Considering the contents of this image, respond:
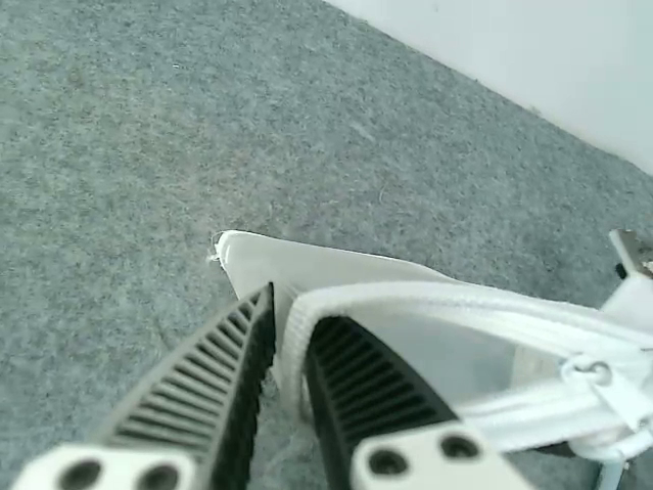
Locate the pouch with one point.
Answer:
(408, 292)

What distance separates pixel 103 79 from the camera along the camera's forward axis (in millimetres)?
351

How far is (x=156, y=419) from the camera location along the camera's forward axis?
0.084 meters

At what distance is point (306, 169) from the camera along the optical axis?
0.385 metres

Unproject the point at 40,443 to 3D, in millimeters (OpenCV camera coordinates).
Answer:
(-151, 104, 240)

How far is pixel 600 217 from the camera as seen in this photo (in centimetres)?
49.7

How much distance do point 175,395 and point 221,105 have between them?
1.080 feet

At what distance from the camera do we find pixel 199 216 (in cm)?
32.9

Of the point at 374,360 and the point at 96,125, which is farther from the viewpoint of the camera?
the point at 96,125

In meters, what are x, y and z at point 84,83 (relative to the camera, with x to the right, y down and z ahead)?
(-0.179, -0.120, 0.344)

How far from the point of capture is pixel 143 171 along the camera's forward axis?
0.329 meters

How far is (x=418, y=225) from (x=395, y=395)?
32.6cm

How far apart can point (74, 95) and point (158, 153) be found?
0.073 meters

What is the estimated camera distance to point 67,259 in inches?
11.26

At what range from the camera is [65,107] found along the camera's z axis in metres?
0.330

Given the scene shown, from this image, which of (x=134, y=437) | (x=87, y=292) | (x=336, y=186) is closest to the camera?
(x=134, y=437)

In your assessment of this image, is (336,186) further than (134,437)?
Yes

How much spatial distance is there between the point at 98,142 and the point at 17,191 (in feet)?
0.204
